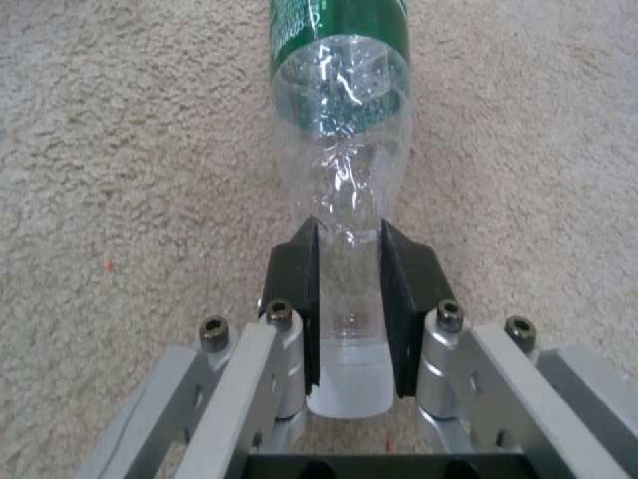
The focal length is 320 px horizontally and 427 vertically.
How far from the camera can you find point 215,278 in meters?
0.15

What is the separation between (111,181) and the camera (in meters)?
0.15

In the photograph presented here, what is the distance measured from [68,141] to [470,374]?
0.593 ft

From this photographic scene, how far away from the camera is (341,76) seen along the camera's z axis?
123 millimetres

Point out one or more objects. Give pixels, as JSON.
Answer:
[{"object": "green label", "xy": [340, 21]}]

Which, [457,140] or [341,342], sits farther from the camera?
[457,140]

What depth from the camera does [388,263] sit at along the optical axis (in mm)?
112

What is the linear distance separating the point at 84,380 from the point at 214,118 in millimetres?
105

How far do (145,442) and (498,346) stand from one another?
2.87 inches

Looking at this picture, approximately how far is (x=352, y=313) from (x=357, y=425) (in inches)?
1.78

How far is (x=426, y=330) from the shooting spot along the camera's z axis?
84 millimetres

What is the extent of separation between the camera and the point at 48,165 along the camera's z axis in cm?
14.7

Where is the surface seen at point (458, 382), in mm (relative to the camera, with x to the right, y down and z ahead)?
(34, 26, 79)

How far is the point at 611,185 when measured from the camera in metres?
0.19

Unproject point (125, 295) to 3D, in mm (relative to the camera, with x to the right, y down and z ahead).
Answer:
(-83, 18, 138)

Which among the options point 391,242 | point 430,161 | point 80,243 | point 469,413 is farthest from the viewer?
point 430,161

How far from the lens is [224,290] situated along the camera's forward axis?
146 millimetres

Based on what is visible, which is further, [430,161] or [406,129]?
[430,161]
